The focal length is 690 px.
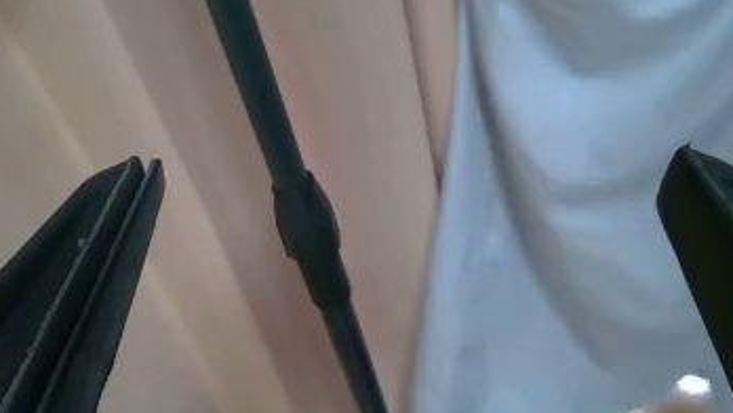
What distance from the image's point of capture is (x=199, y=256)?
22.93 inches

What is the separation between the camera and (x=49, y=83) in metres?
0.447

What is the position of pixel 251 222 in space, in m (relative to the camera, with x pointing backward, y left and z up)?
(-0.595, 0.100, -0.013)

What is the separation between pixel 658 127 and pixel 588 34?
0.299 ft

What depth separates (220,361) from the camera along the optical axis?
0.660m

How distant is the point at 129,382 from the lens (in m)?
0.637

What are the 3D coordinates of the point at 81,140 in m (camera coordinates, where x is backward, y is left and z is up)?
(-0.478, 0.201, 0.047)

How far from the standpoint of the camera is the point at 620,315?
64.8 centimetres

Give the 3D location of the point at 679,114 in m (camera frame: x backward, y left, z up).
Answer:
(-0.491, -0.223, 0.066)

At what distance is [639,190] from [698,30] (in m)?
0.154

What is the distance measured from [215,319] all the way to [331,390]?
21.3 cm

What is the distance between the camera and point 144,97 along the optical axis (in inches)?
19.22

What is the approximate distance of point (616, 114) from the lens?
1.691 feet

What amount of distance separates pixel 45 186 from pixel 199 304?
0.175 meters

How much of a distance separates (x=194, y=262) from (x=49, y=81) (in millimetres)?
199

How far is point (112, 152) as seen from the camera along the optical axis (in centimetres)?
49.2

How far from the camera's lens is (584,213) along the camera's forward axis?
1.926 feet
